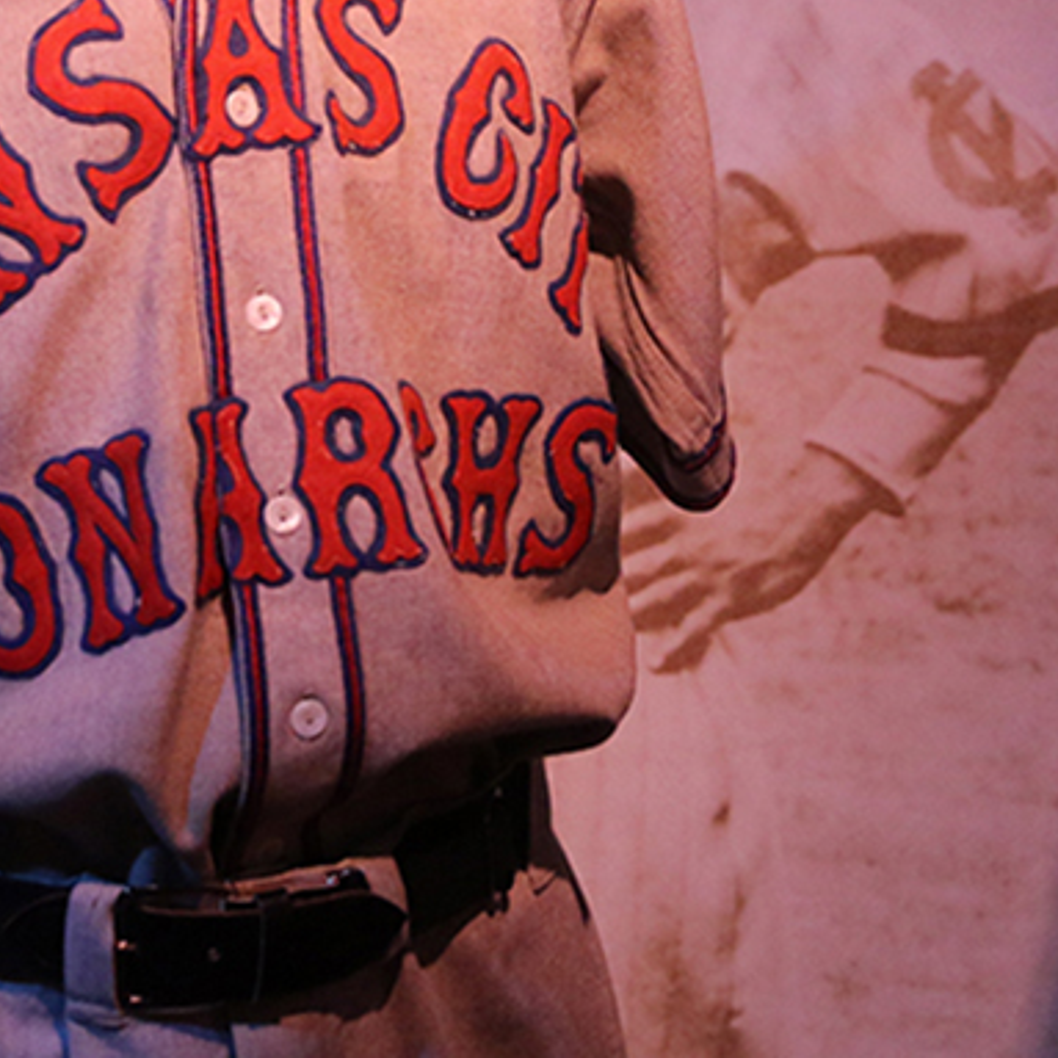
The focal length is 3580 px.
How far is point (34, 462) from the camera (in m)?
1.38
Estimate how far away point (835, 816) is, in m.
2.11
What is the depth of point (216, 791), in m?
1.35
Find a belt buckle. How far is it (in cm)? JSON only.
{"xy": [247, 940], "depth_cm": 137.3}
